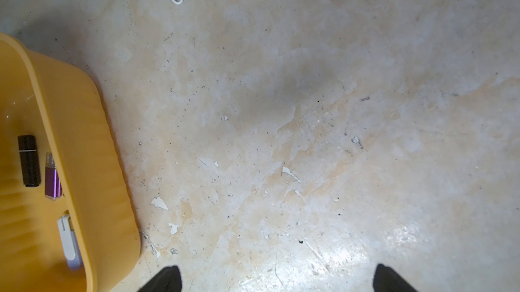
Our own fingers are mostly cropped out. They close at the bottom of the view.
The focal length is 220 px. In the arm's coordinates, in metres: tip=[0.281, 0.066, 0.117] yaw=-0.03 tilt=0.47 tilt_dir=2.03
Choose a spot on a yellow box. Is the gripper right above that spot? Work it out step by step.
Yellow box: pixel (19, 92)
Where the gripper would land: (295, 208)
Error right in the picture ~ -0.321 m
Error up in the picture ~ 0.110 m
Picture right, in the arm's axes = (cos(yaw), sin(yaw)) = (cos(-0.03), sin(-0.03)) = (1.000, -0.030)
Picture up, in the arm's axes = (-sin(yaw), cos(yaw)) = (0.030, 1.000)
Move = error right * picture right + error up * picture up = -0.321 * (1.000, -0.030) + 0.110 * (0.030, 1.000) = (-0.318, 0.120) m
New position = tip + move = (0.281, 0.066) + (-0.318, 0.120) = (-0.037, 0.186) m
Distance to move = sqrt((-0.318)**2 + 0.120**2) = 0.340 m
Lined up (within 0.02 m)? 0.340 >= 0.02, so no
